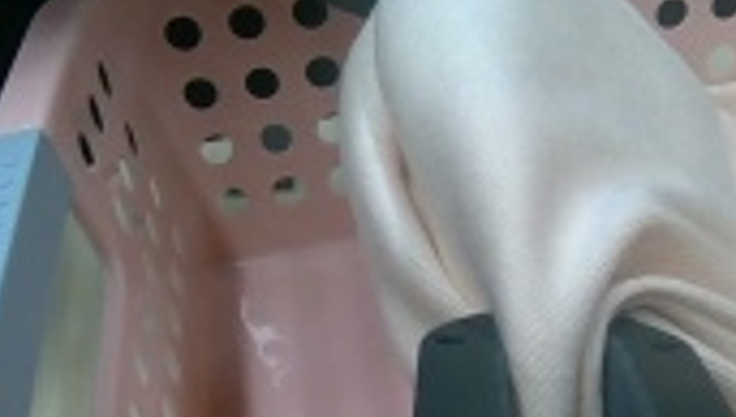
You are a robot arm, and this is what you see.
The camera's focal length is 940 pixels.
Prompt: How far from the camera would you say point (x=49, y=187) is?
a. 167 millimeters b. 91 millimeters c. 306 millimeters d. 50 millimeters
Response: a

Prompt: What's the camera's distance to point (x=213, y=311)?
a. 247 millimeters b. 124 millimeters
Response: a

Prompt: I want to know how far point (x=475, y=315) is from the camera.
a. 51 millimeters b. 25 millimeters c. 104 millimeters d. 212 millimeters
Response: c

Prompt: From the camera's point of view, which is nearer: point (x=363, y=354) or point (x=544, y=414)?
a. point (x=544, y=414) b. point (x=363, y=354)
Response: a

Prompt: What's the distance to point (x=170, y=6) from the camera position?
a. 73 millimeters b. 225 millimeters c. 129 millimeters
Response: b

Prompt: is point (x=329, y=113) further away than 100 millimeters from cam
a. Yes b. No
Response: a

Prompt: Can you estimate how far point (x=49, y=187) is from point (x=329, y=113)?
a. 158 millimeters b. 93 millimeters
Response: b

